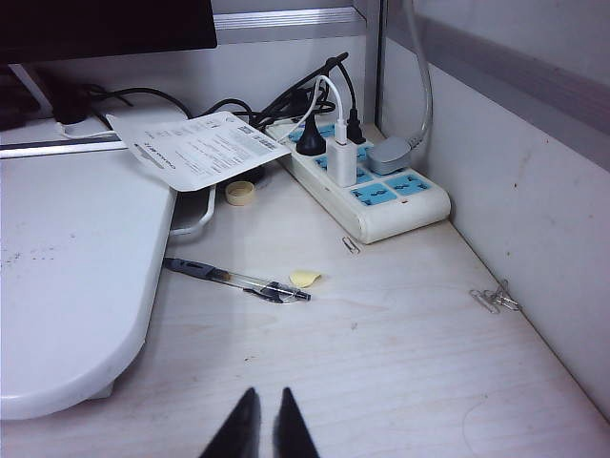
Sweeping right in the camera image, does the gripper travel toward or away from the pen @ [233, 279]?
away from

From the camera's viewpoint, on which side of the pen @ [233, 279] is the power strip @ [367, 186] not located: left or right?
left

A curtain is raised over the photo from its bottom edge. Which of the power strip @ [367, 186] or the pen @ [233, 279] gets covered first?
the pen

